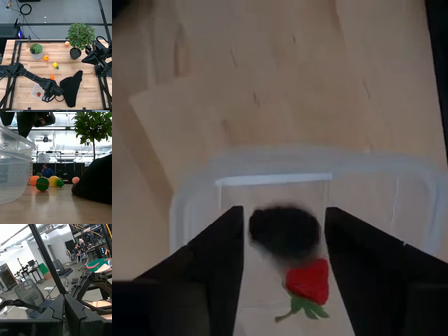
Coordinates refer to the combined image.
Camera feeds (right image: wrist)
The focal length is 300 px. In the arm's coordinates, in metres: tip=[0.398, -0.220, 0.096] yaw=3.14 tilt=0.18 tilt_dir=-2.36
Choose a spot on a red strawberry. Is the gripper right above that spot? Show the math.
Red strawberry: at (308, 281)
Where the gripper would land: (255, 168)
Error right in the image ≈ 0.042 m
Error up in the image ≈ -0.094 m
Image right, in the arm's axes = (cos(yaw), sin(yaw)) = (cos(3.14), sin(3.14)) = (-1.000, 0.002)
Image up, in the arm's axes = (-sin(yaw), cos(yaw)) = (-0.002, -1.000)
Move = error right · image right + error up · image up = 0.042 · (-1.000, 0.002) + (-0.094) · (-0.002, -1.000) = (-0.042, 0.094) m
Target = tip + move = (0.398, -0.220) + (-0.042, 0.094) = (0.356, -0.126) m
Length of the move = √((-0.042)² + 0.094²) = 0.103 m
Lined up (within 0.02 m)? 0.103 ≥ 0.02, so no
